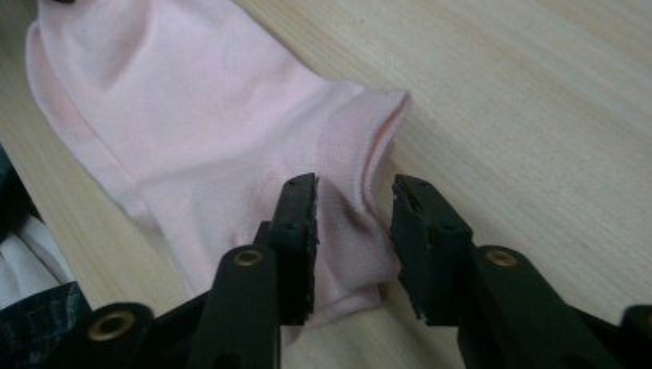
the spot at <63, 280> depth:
20.3 cm
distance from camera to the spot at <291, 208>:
8.1 cm
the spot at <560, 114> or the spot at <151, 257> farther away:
the spot at <151, 257>
